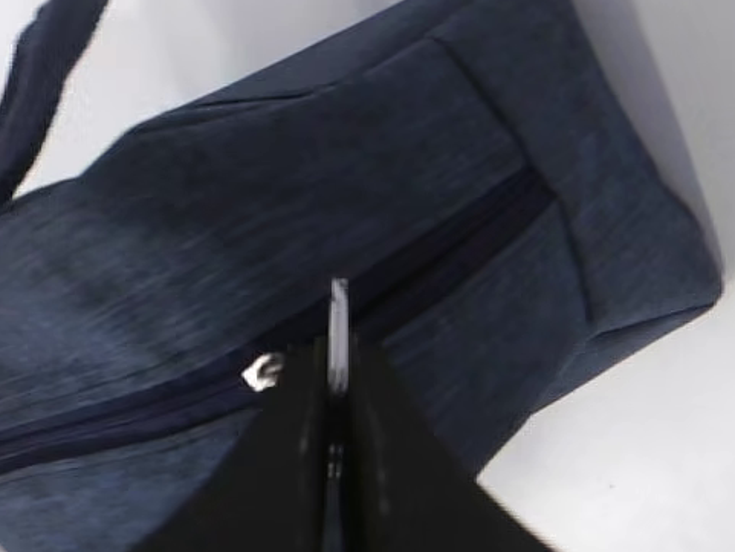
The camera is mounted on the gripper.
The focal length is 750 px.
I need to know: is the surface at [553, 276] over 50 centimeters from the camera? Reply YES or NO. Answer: NO.
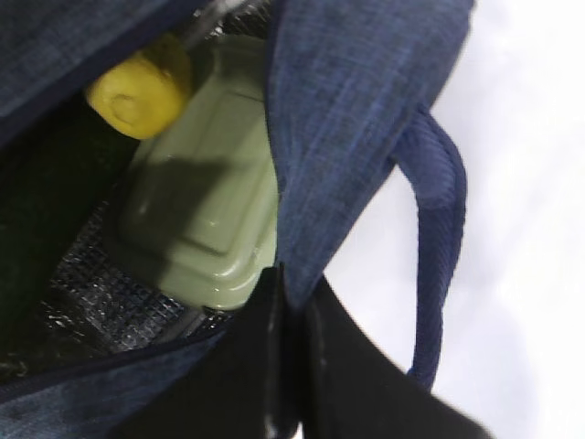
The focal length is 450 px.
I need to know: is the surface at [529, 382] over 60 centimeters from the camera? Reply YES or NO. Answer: NO.
